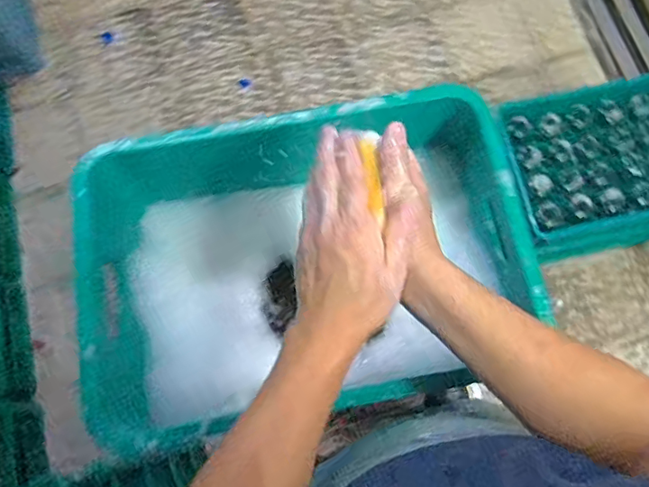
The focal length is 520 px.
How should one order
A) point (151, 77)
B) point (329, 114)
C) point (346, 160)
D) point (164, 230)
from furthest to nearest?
point (151, 77) > point (164, 230) > point (329, 114) > point (346, 160)

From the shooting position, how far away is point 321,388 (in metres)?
0.409

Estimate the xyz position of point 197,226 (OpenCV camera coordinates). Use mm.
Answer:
(-186, -25, 785)

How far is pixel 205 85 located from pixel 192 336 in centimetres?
126.8

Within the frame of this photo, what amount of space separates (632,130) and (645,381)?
1.006 metres

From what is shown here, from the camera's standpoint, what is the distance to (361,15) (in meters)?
1.777

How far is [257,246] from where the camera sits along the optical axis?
84.3 cm

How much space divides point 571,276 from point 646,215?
34.2 centimetres

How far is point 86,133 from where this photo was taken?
1.728 meters

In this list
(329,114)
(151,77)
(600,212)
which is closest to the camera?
(329,114)

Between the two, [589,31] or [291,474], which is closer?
[291,474]

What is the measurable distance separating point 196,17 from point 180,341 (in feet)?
4.805

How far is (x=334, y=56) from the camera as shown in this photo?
175.1cm

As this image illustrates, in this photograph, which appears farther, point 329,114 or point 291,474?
point 329,114

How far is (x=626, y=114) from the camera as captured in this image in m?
1.196

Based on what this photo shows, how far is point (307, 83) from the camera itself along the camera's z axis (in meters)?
1.702

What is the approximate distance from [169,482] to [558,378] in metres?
0.366

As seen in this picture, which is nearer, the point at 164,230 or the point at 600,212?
the point at 164,230

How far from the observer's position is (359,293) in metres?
0.406

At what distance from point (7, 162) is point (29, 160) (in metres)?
0.065

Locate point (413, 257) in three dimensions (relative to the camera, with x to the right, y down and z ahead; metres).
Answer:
(0.074, 0.012, 0.432)

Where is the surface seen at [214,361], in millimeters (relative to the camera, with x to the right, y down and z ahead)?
(-153, 164, 740)

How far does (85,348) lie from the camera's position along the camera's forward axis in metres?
0.604
